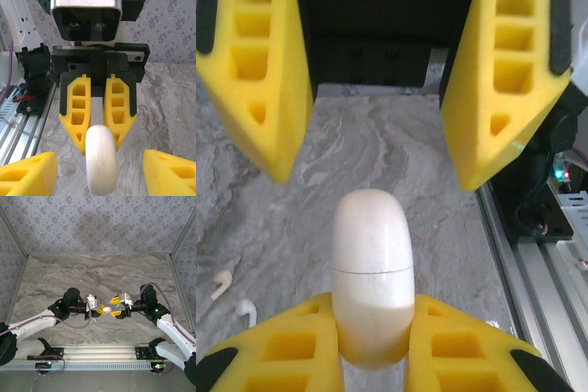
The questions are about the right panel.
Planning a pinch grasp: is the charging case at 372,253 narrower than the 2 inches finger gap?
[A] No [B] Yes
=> B
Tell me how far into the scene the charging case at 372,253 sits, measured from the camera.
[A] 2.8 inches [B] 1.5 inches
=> A
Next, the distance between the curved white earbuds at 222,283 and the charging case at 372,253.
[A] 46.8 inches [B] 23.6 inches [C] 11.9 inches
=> C
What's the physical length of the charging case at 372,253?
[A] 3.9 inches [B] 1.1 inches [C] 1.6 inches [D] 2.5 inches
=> C
